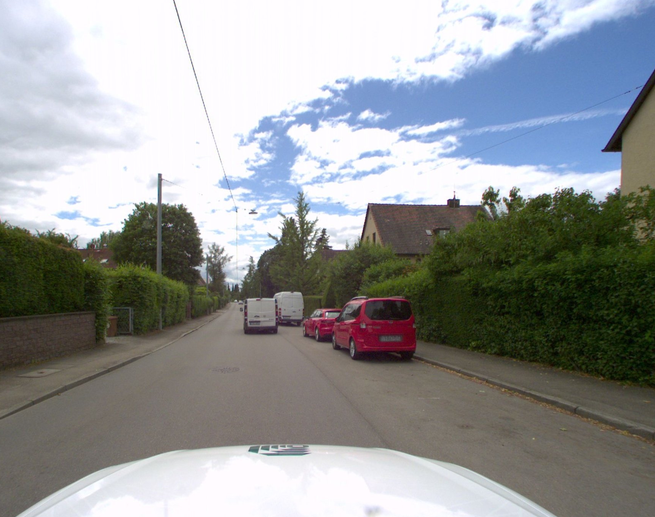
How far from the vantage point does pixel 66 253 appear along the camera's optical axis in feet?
33.9

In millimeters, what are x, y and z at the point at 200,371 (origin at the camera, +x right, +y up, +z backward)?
(-2874, -2500, -7711)

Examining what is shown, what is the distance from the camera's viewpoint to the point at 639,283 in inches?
260

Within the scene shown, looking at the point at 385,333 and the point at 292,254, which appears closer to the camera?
the point at 385,333

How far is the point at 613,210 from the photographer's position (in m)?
7.71

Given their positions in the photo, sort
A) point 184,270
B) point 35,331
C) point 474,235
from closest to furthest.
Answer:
point 35,331, point 474,235, point 184,270

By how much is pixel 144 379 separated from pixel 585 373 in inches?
341

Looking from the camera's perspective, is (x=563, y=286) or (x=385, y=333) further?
(x=385, y=333)

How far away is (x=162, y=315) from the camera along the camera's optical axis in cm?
2070

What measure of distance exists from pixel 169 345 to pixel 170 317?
1121cm

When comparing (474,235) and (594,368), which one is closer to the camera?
(594,368)

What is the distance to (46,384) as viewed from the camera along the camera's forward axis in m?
6.09

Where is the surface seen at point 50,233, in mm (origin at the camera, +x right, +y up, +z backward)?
(-9223, 860, -11247)

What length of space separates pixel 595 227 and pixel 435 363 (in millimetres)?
4182

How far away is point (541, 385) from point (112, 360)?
967cm

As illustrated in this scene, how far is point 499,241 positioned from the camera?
34.2ft

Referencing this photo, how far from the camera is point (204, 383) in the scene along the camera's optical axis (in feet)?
21.7

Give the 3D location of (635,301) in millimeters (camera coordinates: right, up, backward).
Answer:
(4767, -733, -6596)

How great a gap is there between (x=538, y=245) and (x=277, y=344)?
889 centimetres

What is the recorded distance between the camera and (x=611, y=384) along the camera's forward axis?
6733mm

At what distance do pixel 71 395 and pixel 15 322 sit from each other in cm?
370

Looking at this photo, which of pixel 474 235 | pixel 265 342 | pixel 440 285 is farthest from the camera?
pixel 265 342

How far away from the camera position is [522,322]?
30.2ft
